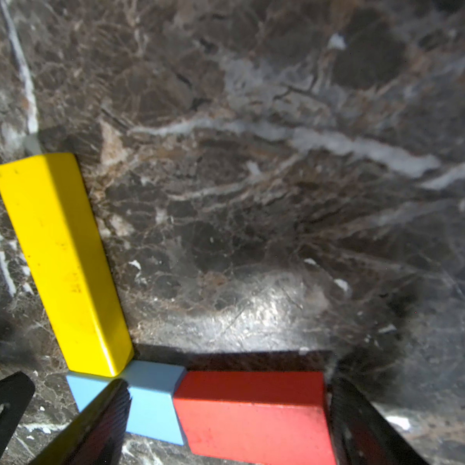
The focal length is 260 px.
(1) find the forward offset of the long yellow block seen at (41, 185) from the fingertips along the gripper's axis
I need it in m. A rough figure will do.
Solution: 0.03 metres
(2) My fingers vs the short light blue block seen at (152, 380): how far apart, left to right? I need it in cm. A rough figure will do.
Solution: left by 3 centimetres
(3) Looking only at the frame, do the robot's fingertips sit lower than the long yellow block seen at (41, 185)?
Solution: yes
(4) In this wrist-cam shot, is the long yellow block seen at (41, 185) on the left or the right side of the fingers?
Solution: left
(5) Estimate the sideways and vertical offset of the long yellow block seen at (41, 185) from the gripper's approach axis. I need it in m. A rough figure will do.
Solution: left by 0.07 metres; up by 0.06 metres
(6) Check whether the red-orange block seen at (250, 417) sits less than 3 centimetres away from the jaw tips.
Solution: yes
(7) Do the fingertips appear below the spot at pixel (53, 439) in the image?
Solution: no
